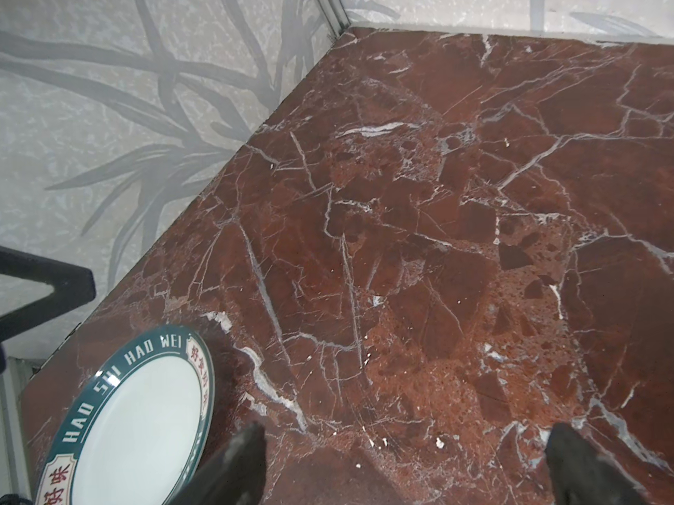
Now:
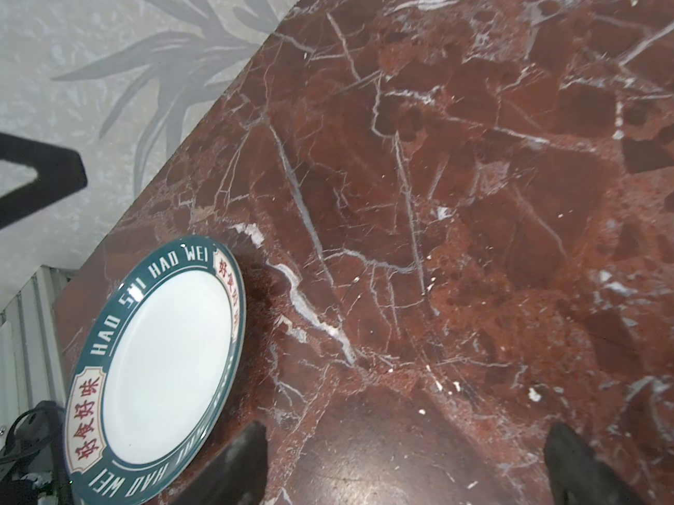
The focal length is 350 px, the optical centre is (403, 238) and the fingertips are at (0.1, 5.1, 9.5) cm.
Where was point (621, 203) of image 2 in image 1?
[498, 292]
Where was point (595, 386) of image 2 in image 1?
[480, 432]
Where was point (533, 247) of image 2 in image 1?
[440, 327]
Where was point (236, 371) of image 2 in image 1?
[204, 445]
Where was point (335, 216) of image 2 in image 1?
[293, 304]
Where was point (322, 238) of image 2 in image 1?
[282, 323]
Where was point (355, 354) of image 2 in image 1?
[307, 422]
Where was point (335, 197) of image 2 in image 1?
[293, 288]
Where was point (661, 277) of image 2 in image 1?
[522, 347]
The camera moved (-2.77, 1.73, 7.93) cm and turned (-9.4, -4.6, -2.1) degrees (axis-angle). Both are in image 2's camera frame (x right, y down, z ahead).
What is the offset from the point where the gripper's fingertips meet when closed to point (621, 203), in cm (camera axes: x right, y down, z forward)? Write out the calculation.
Same point in image 1: (498, 292)
Lens distortion: small
Corrected for the turn = (498, 292) rotated by (9.4, 4.6, 2.1) degrees = (526, 239)
Shift in x = 526 - 621 = -95 px
Pixels from centre = 526 - 403 = 123 px
Depth = (focal length * move right - pixels from centre * move ahead) / shift = (350 * (-2.77) - 123 * 7.93) / (-95) = (-969.5 - 975.39) / (-95) = -1944.89 / (-95) = 20.5 cm
Right of the camera ~ 12.9 cm
Down from the camera ~ -1.9 cm
Offset = (right, down, depth) - fingertips = (12.9, -1.9, 20.5) - (0.1, 5.1, 9.5) = (12.8, -7.0, 11.0) cm
Would the fingertips close on that exact spot? no
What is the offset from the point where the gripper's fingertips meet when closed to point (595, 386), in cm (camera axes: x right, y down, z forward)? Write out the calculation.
Same point in image 1: (480, 432)
Lens distortion: small
Corrected for the turn = (480, 432) rotated by (9.4, 4.6, 2.1) degrees = (497, 368)
Shift in x = 497 - 595 = -98 px
Pixels from centre = 497 - 403 = 94 px
Depth = (focal length * move right - pixels from centre * move ahead) / shift = (350 * (-2.77) - 94 * 7.93) / (-98) = (-969.5 - 745.42) / (-98) = -1714.92 / (-98) = 17.5 cm
Right of the camera ~ 9.6 cm
Down from the camera ~ 7.0 cm
Offset = (right, down, depth) - fingertips = (9.6, 7.0, 17.5) - (0.1, 5.1, 9.5) = (9.5, 1.9, 8.0) cm
Would the fingertips close on that exact spot? no
